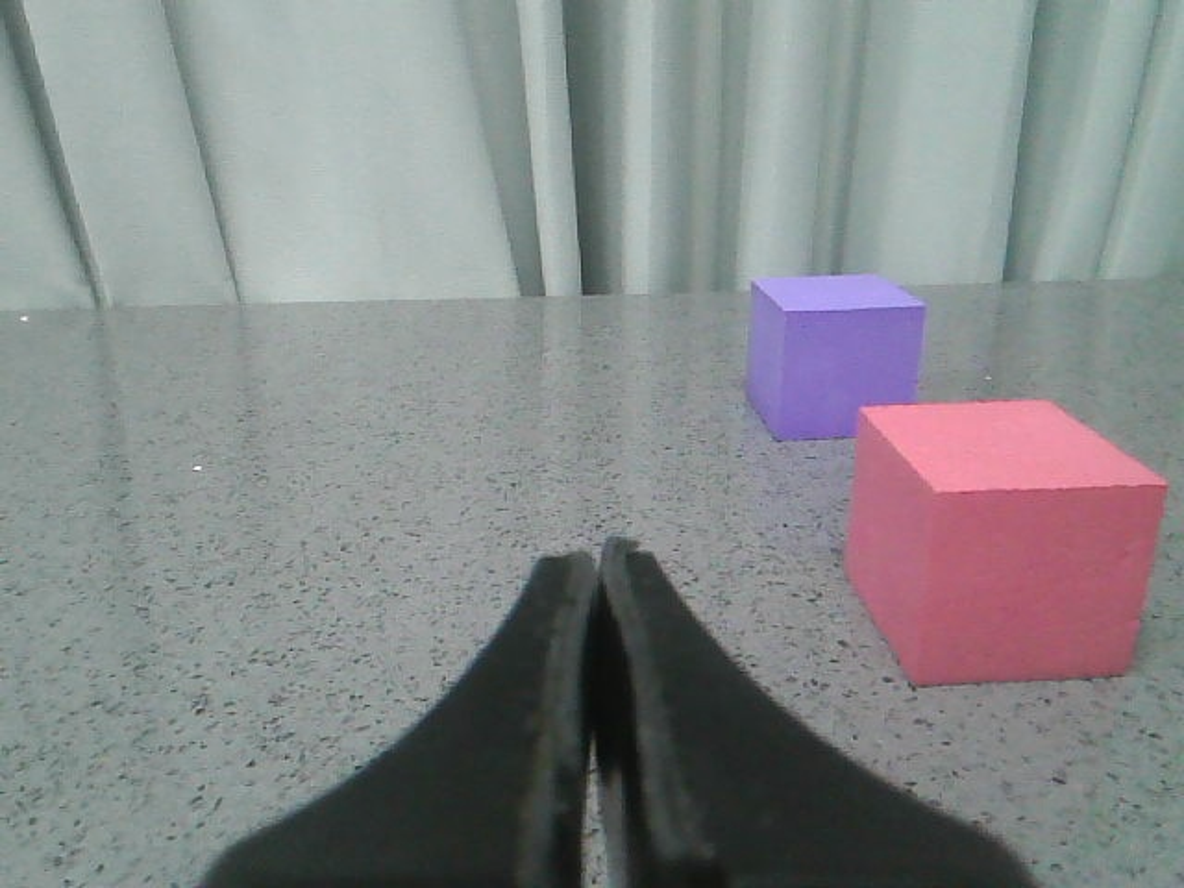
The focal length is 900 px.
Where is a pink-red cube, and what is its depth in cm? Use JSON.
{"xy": [1005, 526], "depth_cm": 23.0}
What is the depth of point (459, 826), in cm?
6.1
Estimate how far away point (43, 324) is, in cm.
59.8
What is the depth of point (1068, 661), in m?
0.245
